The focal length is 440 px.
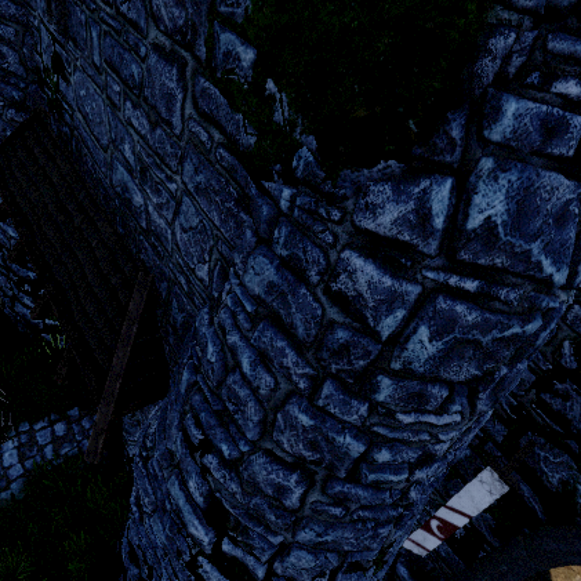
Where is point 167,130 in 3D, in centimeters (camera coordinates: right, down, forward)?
(-116, -154, 417)

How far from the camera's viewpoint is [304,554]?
14.0 feet

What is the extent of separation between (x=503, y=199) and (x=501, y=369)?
1.25 metres

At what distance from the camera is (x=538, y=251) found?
2244 millimetres

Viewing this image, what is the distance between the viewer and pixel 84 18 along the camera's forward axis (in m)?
5.04

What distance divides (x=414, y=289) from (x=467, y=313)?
327 mm

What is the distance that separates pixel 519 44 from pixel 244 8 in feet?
5.64

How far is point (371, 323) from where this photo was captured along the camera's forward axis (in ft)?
8.87

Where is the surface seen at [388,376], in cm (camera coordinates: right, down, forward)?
(63, 54, 283)

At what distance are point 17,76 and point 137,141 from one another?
4.75 metres

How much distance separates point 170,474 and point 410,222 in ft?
14.3

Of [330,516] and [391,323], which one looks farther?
[330,516]

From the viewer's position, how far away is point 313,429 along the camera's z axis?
342 cm

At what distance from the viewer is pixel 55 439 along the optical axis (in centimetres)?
1009

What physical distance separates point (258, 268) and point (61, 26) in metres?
4.80

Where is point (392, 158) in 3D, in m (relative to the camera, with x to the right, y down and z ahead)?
(0.55, -0.72, 2.32)

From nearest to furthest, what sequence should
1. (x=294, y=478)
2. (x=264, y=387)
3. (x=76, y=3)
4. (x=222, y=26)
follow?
(x=222, y=26) < (x=264, y=387) < (x=294, y=478) < (x=76, y=3)

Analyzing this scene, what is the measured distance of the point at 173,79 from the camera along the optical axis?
379 cm

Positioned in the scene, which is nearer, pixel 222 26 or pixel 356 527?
pixel 222 26

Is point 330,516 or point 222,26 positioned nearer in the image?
point 222,26

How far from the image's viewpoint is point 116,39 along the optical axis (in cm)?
450

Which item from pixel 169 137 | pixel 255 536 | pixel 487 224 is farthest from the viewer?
pixel 255 536

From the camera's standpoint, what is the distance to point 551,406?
545 centimetres
